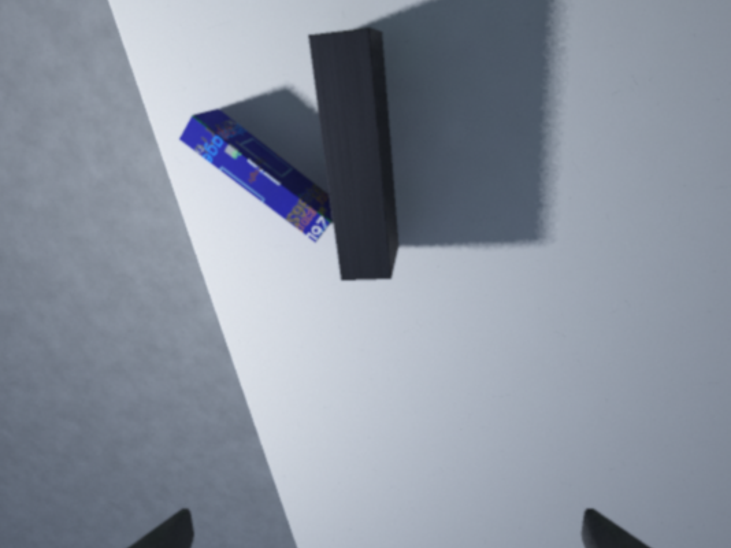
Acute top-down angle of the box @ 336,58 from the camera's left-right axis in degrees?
84
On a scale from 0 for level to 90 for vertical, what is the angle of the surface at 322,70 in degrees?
0
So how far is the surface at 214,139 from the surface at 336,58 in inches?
4
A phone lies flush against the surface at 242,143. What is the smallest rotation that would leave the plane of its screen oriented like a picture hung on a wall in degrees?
0
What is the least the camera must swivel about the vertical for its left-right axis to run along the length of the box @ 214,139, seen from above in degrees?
37
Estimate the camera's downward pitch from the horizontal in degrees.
65
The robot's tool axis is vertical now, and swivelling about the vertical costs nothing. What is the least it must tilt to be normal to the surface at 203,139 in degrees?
0
